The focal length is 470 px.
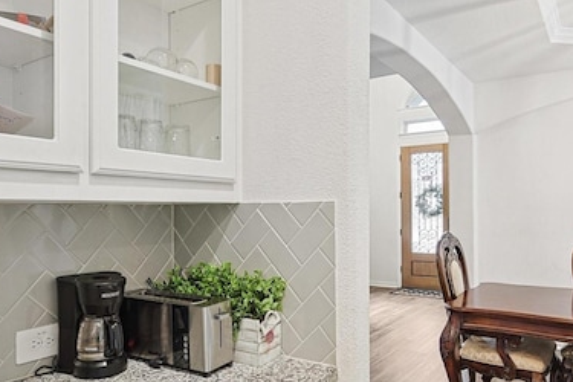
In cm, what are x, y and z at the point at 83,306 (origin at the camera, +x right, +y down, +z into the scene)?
(-54, 31, 127)

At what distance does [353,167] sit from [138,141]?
56 cm

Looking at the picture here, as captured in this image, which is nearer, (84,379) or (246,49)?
(84,379)

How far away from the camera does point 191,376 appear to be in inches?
49.8

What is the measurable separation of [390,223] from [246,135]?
6.40 m

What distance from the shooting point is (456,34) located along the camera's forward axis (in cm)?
366

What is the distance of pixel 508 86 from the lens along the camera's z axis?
4.85m

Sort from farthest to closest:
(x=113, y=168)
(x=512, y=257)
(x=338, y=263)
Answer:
1. (x=512, y=257)
2. (x=338, y=263)
3. (x=113, y=168)

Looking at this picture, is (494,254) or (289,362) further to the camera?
(494,254)

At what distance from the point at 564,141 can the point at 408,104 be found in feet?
9.99

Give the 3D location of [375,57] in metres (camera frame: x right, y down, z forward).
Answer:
(0.69, -1.03, 3.68)

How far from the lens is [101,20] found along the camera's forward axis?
42.9 inches

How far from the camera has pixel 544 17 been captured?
3.33m

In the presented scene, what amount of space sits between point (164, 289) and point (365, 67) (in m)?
0.93

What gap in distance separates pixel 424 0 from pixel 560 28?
4.65ft

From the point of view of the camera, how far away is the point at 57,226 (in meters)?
1.36

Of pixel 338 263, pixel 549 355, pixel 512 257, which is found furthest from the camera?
pixel 512 257

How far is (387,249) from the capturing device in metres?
7.58

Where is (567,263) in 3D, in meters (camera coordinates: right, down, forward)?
(2.70, 0.70, 4.48)

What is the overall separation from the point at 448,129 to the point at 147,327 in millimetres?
4353

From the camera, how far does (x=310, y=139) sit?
1.35 m

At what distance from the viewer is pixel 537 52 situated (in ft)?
13.2

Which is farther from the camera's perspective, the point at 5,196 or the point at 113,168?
the point at 113,168
